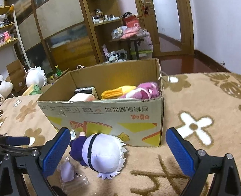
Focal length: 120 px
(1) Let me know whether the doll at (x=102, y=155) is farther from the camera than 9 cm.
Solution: yes
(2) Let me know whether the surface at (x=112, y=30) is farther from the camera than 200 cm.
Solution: no
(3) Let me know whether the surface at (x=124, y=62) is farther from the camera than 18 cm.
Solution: yes
